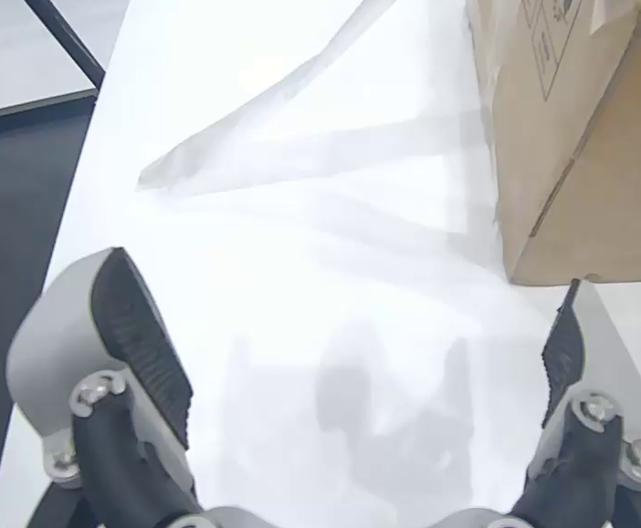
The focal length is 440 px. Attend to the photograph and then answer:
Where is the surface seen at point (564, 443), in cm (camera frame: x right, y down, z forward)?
(4.5, 3.4, 7.7)

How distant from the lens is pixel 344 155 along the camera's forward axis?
283 millimetres

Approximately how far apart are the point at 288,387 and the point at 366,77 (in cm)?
22.1

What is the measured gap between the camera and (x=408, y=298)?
0.769ft

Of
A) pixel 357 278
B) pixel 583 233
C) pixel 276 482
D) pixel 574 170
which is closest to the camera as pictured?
pixel 574 170

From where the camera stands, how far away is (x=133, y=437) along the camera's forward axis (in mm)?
75

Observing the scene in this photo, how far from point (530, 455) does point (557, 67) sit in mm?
164

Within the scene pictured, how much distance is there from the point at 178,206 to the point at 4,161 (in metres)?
0.532

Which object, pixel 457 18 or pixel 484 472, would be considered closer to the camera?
pixel 484 472

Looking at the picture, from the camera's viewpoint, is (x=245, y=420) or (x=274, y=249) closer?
(x=245, y=420)

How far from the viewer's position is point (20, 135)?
671 millimetres

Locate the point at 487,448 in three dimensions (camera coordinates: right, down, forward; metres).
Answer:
(0.077, 0.086, 0.197)

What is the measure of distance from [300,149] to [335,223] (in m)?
0.064

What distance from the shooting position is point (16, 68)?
1395mm

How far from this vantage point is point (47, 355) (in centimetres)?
8.2

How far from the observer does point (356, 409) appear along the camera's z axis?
0.215 metres

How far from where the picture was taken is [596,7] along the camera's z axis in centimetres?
10.5

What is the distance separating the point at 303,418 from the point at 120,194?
0.199m

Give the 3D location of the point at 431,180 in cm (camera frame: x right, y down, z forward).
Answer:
(6.8, -5.1, 26.3)

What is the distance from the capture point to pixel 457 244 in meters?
0.242

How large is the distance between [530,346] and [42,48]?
1741 millimetres

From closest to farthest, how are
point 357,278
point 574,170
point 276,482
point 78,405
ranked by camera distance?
1. point 78,405
2. point 574,170
3. point 276,482
4. point 357,278

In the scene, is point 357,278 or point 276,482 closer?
point 276,482
